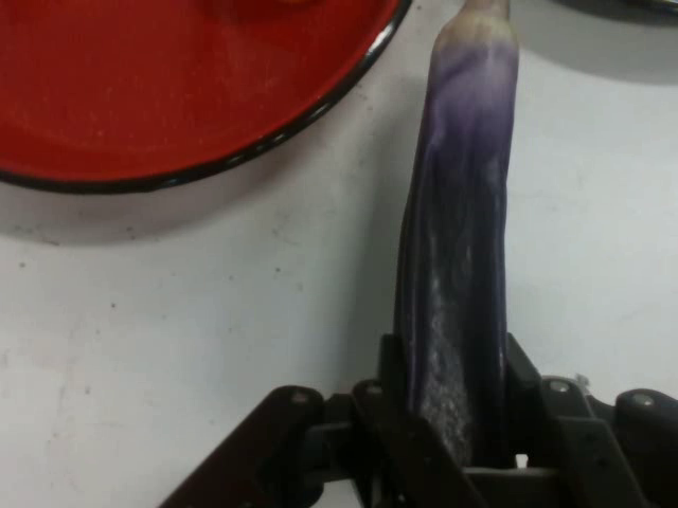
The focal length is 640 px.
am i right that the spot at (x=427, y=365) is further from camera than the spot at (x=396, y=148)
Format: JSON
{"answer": false}
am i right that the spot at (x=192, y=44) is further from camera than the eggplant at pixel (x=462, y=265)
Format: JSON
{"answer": true}
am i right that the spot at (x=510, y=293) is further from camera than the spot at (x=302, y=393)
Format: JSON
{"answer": true}
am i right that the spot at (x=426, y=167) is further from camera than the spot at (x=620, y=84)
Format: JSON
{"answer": false}
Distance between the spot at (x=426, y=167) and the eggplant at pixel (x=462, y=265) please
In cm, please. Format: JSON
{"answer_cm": 3.0}
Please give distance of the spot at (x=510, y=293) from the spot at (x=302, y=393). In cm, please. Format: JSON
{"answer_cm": 12.9}
